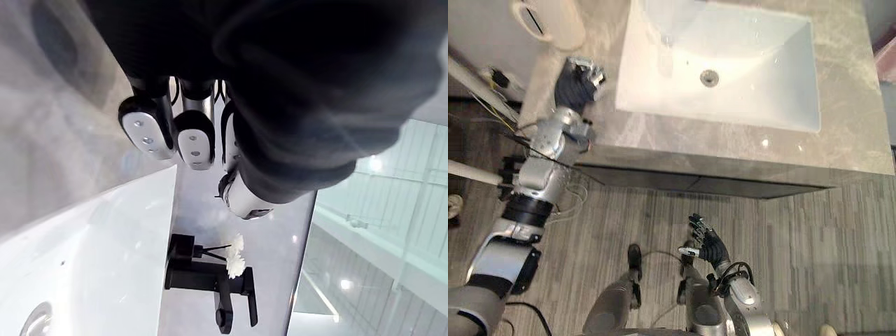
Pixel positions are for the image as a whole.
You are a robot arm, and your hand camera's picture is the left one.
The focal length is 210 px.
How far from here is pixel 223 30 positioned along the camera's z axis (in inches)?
2.05

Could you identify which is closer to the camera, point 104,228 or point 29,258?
point 29,258

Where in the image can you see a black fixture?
(203, 275)

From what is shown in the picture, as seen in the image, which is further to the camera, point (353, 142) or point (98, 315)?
point (98, 315)

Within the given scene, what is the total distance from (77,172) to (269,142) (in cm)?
10.1

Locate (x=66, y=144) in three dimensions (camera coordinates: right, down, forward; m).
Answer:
(-0.073, -0.013, 0.096)

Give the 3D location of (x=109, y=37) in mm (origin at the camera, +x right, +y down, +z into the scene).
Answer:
(-36, -41, 64)

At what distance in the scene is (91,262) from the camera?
12.8 cm

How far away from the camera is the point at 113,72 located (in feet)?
0.407

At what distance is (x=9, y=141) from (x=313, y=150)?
0.100m

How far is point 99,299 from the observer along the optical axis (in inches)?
5.96

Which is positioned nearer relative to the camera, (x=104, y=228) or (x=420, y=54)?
(x=420, y=54)

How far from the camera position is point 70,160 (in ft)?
0.342

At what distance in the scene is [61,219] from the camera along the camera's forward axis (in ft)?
0.306

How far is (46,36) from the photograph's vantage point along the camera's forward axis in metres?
0.077

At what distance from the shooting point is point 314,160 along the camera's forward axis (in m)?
0.076

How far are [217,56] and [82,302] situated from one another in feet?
0.516
